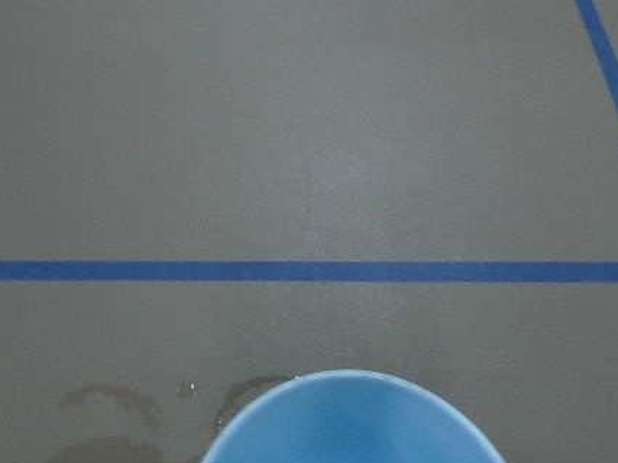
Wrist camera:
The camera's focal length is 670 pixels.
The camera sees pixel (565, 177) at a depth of 12 inches.
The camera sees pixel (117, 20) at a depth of 16 inches.
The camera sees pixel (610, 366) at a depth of 10 inches.
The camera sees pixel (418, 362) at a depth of 10 inches.
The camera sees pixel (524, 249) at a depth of 11 inches.
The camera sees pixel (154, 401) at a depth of 10 inches.
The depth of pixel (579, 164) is 12 inches.
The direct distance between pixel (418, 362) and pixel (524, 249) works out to 3 inches.
